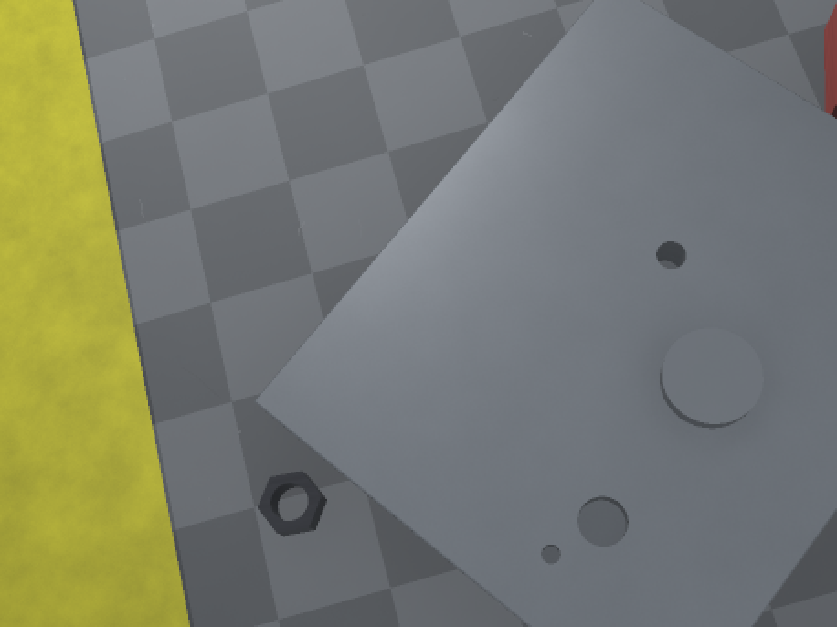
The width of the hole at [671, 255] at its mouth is 1.0 centimeters.
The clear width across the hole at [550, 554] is 0.6 centimeters.
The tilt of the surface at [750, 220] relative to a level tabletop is 0 degrees.
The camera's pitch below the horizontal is 71 degrees.
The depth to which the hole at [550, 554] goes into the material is 0.6 centimeters.
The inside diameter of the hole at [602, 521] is 1.5 centimeters.
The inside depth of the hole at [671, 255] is 1.7 centimeters.
